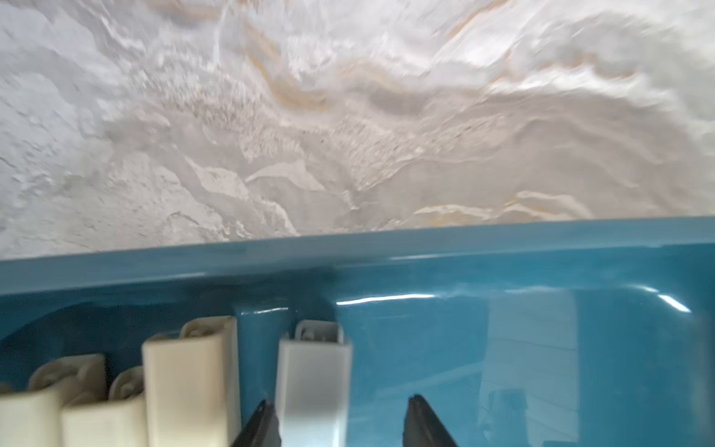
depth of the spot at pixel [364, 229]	14.9 cm
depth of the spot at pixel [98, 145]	13.5 cm
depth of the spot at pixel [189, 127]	14.1 cm
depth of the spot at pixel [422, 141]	15.6 cm
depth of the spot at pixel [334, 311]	14.0 cm
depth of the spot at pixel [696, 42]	17.3 cm
